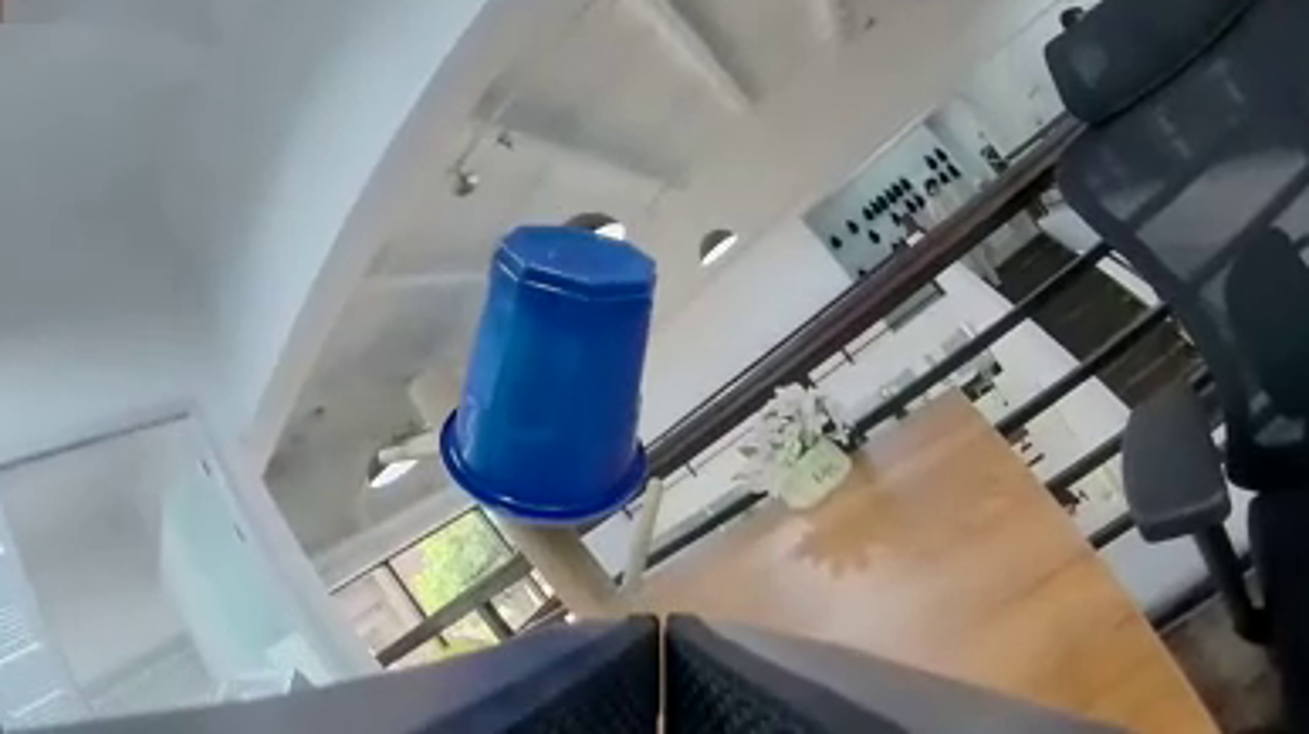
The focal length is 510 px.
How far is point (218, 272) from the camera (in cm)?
190.2
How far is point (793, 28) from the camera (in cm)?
486.2
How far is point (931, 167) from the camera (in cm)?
638.0
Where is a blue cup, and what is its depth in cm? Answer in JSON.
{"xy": [556, 370], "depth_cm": 14.1}
